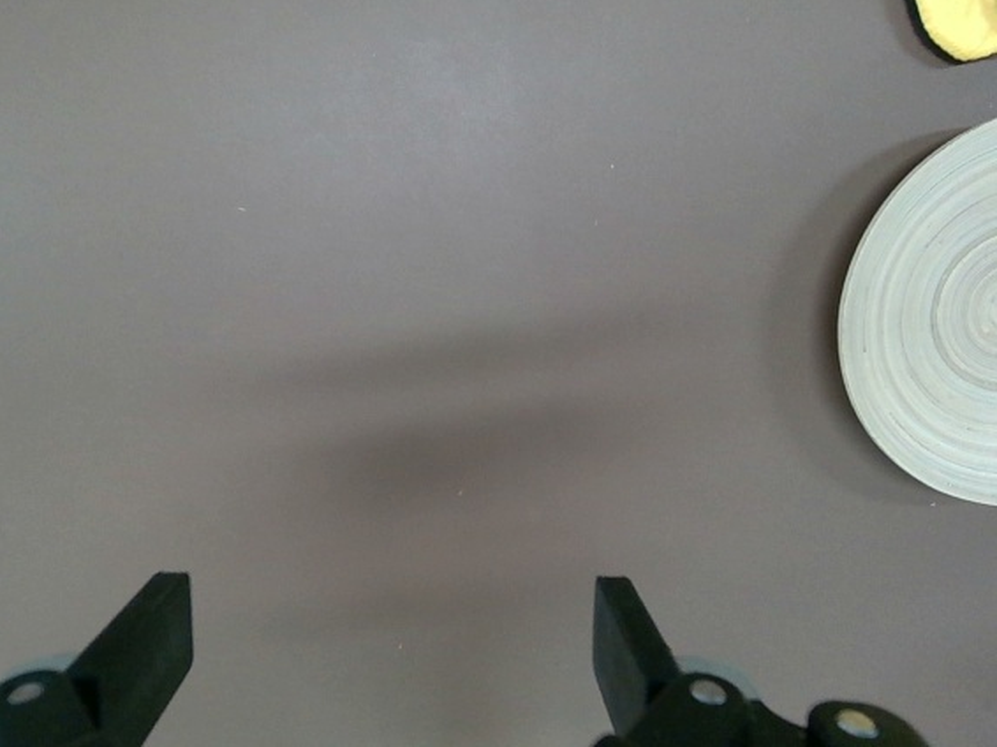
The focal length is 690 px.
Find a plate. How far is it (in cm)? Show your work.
Pixel: (916, 328)
Edge pixels: (917, 168), (917, 476)
Size in the image = 476 - 168 = 308 px
Physical size ≈ 23.3 cm
Depth = focal length · physical size / size in the image = 690 · 23.3 / 308 = 52.2 cm
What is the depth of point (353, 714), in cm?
59.6
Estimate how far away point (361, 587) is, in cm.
57.3
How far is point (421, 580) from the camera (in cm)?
57.1
